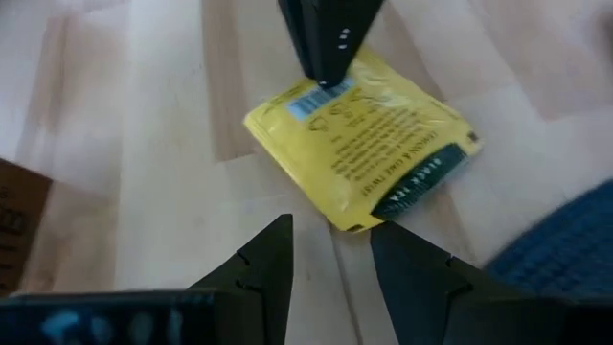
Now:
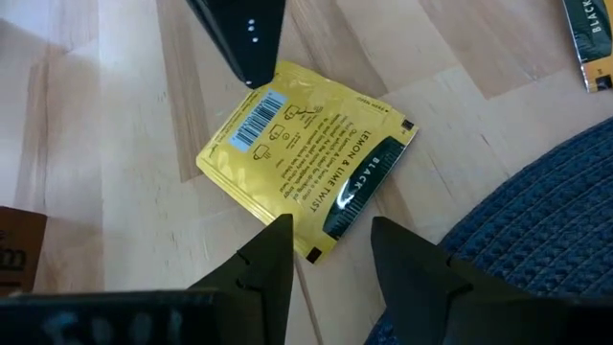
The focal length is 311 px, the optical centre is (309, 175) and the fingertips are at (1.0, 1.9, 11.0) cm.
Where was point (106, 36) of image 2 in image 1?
[139, 3]
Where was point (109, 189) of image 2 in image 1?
[130, 159]
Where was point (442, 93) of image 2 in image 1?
[500, 110]
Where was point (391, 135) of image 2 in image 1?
[456, 142]
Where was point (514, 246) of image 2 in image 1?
[573, 269]
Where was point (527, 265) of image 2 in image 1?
[584, 289]
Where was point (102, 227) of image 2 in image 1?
[119, 198]
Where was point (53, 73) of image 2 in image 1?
[73, 29]
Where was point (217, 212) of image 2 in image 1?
[255, 198]
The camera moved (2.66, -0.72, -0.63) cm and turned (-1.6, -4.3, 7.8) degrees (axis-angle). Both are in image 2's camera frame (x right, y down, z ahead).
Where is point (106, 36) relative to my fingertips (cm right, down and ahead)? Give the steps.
Match in image 1: (139, 3)
Lens distortion: small
Without the rotation = (139, 3) rotated by (1.6, 4.3, -7.8) degrees = (145, 21)
Parallax in x = 145 − 106 = 39 px
Pixels from centre = 145 − 309 = -164 px
Depth = (focal length × move right − pixels from centre × move ahead) / parallax = (311 × 2.66 − (-164) × (-0.63)) / 39 = (827.26 − 103.32) / 39 = 723.94 / 39 = 18.6 cm
Right of the camera ≈ -12.3 cm
Down from the camera ≈ -8.4 cm
From the fingertips = (right, down, depth) − fingertips = (-12.3, -8.4, 18.6) − (1.0, 1.9, 11.0) = (-13.3, -10.3, 7.6) cm
If I closed now, would that point be between the fingertips? no
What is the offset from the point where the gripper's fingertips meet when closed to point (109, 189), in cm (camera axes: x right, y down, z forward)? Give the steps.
Match in image 1: (130, 159)
Lens distortion: small
Without the rotation = (130, 159) rotated by (1.6, 4.3, -7.8) degrees = (159, 173)
Parallax in x = 159 − 109 = 50 px
Pixels from centre = 159 − 309 = -150 px
Depth = (focal length × move right − pixels from centre × move ahead) / parallax = (311 × 2.66 − (-150) × (-0.63)) / 50 = (827.26 − 94.5) / 50 = 732.76 / 50 = 14.7 cm
Right of the camera = (x − centre x) × depth / focal length = (109 − 309) × 14.7 / 311 = -9.5 cm
Down from the camera = (y − centre y) × depth / focal length = (189 − 175) × 14.7 / 311 = 0.7 cm
From the fingertips = (right, down, depth) − fingertips = (-9.5, 0.7, 14.7) − (1.0, 1.9, 11.0) = (-10.5, -1.2, 3.7) cm
If I closed now, would that point be between the fingertips? no
